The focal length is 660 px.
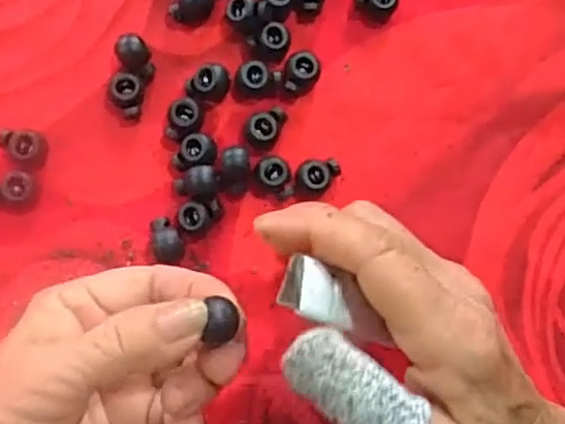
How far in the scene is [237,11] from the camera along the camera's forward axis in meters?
0.28

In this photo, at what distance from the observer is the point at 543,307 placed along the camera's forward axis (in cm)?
29.4

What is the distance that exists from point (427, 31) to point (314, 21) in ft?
0.17

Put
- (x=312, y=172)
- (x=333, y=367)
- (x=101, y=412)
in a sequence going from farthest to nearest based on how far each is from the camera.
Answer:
(x=312, y=172), (x=101, y=412), (x=333, y=367)

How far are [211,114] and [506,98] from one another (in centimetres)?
13.3

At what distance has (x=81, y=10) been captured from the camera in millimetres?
286

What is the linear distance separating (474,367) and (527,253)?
0.378 feet

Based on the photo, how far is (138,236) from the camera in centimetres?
28.2

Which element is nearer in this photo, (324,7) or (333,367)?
(333,367)

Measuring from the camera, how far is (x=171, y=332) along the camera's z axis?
0.21 meters

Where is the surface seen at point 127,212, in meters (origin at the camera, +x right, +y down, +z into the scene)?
(-0.067, 0.000, 0.283)

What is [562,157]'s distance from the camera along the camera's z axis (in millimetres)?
301

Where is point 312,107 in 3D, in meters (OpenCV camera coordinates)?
(0.013, -0.046, 0.289)

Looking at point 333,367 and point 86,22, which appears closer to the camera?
point 333,367

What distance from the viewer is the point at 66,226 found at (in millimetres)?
279

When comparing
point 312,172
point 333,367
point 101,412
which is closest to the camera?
point 333,367

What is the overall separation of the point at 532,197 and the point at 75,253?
0.666ft

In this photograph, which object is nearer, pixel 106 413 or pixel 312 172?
pixel 106 413

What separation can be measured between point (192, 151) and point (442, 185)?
111 mm

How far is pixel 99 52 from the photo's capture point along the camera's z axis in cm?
28.5

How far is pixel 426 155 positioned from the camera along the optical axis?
0.956 ft

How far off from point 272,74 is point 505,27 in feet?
0.37

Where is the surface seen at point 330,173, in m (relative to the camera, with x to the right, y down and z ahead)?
(0.020, -0.016, 0.278)
